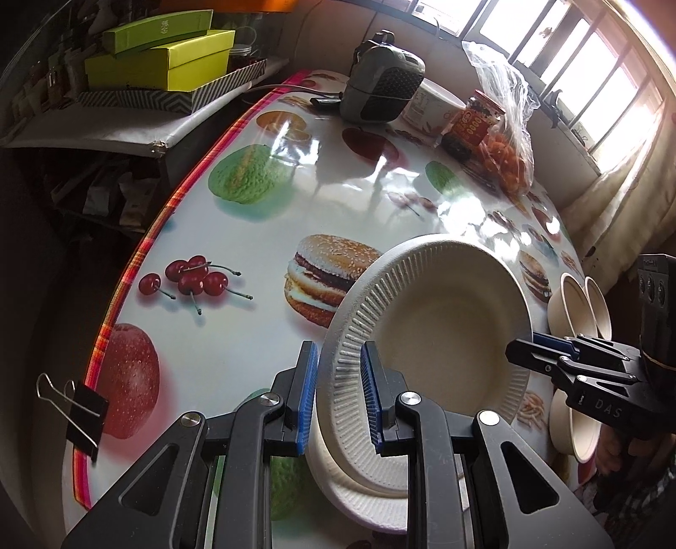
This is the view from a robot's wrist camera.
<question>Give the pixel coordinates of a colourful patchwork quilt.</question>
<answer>I can't spot any colourful patchwork quilt.</answer>
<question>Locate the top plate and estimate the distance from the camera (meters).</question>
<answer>(426, 333), 0.15 metres</answer>
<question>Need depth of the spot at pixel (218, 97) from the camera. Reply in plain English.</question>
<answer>0.29 metres from the camera.</answer>
